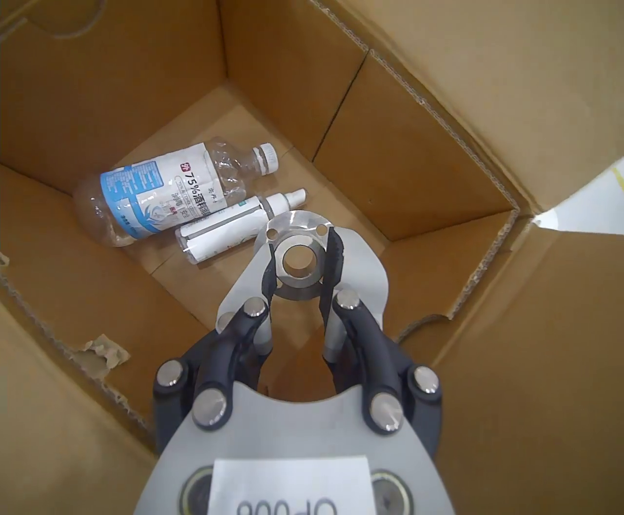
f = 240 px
> If the camera pans steadily, which direction, left or right, makes the box near (427, 128) drop out of view soonest? Return JSON.
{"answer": "left"}
> If the camera pans right, does the box near (427, 128) leave the frame later or earlier than whatever is at the centre right now? Return JSON.
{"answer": "later"}
